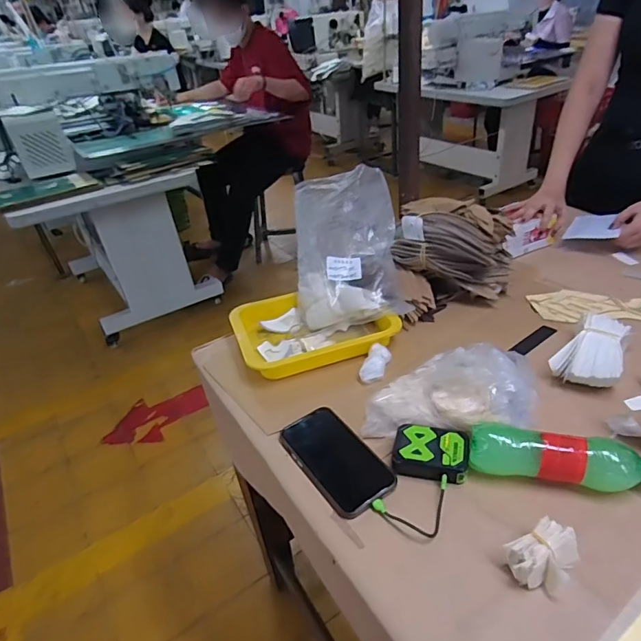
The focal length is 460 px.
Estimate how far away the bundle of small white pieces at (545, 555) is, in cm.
46.1
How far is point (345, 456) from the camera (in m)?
0.582
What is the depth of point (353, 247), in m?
0.763
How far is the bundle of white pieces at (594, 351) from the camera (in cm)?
68.9
